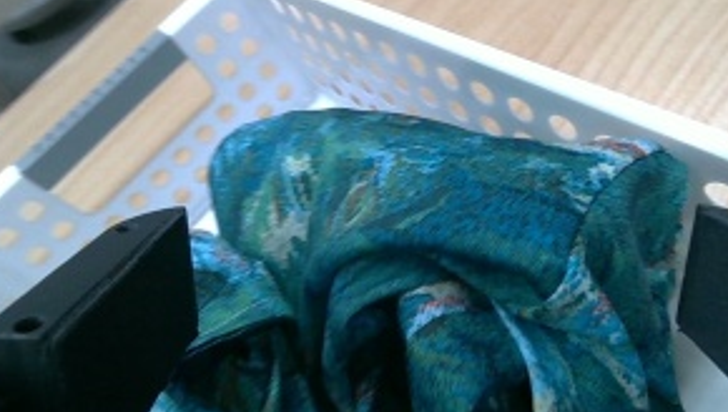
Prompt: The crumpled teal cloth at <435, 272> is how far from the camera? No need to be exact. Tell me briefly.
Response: About 10 cm from the camera.

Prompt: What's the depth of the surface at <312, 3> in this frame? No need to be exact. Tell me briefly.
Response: Approximately 20 cm.

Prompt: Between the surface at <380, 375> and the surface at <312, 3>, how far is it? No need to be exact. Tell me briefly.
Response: About 15 cm apart.

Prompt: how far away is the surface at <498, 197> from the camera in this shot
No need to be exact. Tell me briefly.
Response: 9 cm.

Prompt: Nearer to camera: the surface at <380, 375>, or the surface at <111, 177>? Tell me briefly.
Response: The nearer one is the surface at <380, 375>.

